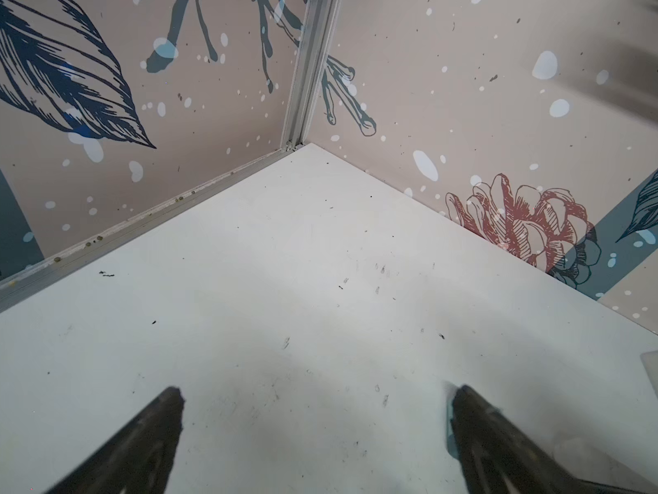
Q: Let me know the depth of the point at (446,475). Reply in plain English.
A: Somewhere near 22.5 centimeters.
Q: what is distance of the point at (64,371) to the camera
Reply in plain English.
A: 18.7 centimeters from the camera.
Q: Which is farther from the spot the photo was taken from, the point at (524,171) or the point at (78,294)? Reply in plain English.
A: The point at (524,171) is further away.
Q: Looking at this photo, what's the depth of the point at (416,90)? Reply in plain English.
A: Estimated at 48.6 centimeters.
Q: Which is more close to camera, the point at (342,198) or the point at (240,270)? Reply in plain English.
A: The point at (240,270) is closer to the camera.
Q: Tell me how far it is between the point at (446,475) and the point at (240,270). Reply in plain English.
A: The distance is about 24.4 centimeters.
Q: The point at (342,198) is how far from the point at (416,90)? Reply in plain English.
A: approx 22.4 centimeters
